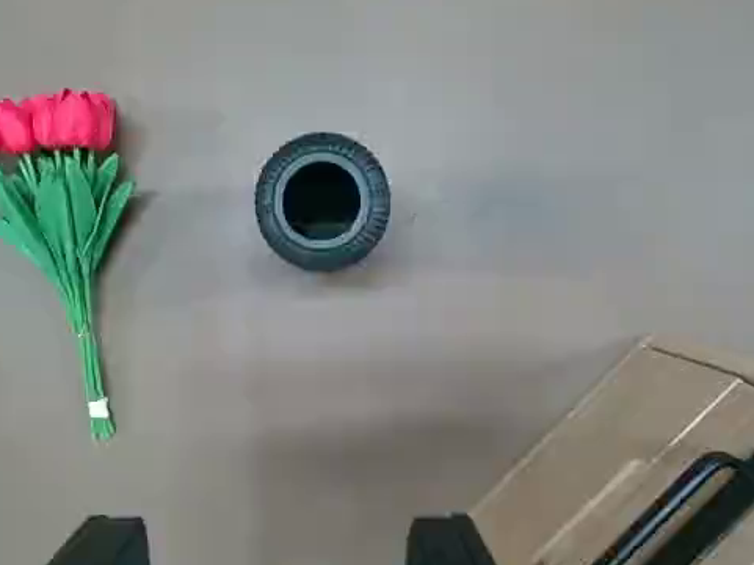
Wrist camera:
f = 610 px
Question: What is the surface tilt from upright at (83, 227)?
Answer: 38°

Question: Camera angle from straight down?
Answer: 4°

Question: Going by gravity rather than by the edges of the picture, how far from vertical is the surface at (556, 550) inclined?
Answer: 2°

